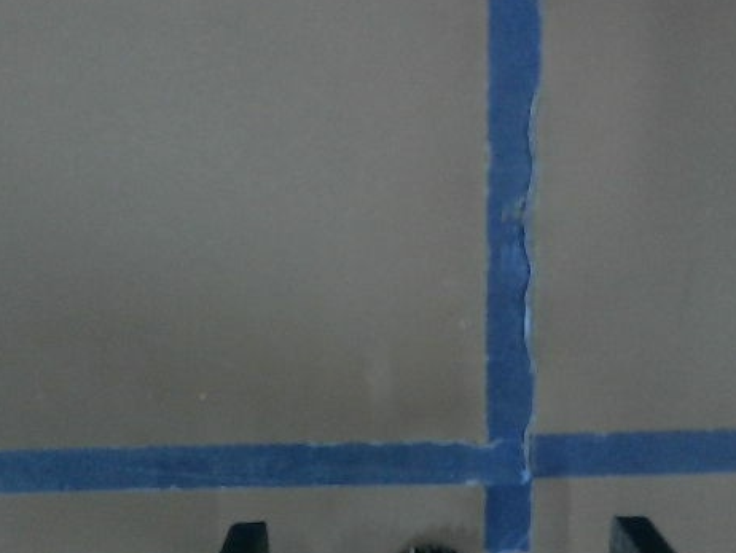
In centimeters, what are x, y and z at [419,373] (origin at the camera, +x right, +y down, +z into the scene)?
(1.1, 2.0, 15.3)

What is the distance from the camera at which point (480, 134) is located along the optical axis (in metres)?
0.142

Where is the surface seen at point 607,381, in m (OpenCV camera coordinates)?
(0.050, 0.022, 0.152)

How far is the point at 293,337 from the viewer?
0.497ft

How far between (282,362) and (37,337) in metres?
0.051

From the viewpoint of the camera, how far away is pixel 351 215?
5.75 inches

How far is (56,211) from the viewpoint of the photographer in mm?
147

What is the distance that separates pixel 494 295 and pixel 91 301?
82mm

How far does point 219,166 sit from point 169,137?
0.011 meters

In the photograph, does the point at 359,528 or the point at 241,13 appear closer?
the point at 241,13

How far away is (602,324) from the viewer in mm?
150

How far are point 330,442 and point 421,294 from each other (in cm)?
3.7

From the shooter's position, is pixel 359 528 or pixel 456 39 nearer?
pixel 456 39

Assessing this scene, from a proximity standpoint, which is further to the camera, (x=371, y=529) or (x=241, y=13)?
(x=371, y=529)

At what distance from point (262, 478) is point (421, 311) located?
0.050 metres

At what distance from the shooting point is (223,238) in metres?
0.147

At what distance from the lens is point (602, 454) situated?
0.511 feet

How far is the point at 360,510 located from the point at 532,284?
6.1cm

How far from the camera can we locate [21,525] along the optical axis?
0.530ft

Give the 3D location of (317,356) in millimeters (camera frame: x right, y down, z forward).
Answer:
(-10, 16, 152)

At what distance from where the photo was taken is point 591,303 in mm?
149
